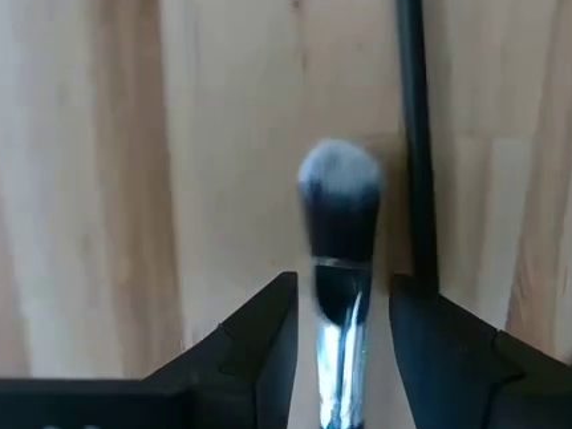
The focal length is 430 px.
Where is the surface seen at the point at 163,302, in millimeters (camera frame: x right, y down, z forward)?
(-32, 23, 116)

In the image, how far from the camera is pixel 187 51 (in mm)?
100

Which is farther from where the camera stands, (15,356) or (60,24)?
(15,356)

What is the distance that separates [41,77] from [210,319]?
0.072 m

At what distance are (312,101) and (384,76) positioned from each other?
18 millimetres

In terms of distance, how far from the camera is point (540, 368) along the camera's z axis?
0.060 metres

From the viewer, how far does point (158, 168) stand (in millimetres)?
107

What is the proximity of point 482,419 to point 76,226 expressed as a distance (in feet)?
0.331

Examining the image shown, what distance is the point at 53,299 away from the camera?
118 mm

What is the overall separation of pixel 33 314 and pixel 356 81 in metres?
0.104

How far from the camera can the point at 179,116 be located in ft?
0.341

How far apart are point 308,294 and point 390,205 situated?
3.2 centimetres

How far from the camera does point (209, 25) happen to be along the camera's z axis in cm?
9.9

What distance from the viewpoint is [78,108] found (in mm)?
105

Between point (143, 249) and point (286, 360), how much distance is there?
0.051 metres

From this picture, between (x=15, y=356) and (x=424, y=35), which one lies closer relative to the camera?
(x=424, y=35)

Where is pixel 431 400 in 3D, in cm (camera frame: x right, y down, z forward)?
(2.7, 3.5, 7.8)

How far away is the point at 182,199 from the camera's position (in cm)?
10.9

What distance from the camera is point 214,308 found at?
11.6 centimetres

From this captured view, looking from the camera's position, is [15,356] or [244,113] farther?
[15,356]

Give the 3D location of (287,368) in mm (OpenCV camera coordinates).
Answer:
(0, 30, 84)
